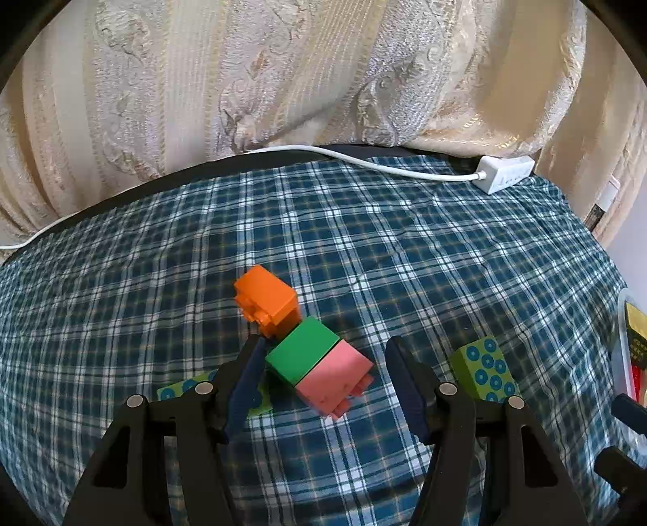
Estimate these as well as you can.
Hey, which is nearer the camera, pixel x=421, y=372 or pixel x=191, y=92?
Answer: pixel x=421, y=372
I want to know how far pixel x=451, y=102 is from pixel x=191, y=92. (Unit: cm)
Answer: 34.0
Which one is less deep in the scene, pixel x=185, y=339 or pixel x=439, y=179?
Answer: pixel x=185, y=339
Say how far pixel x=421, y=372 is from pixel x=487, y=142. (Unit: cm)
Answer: 31.6
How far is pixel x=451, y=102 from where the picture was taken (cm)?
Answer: 26.1
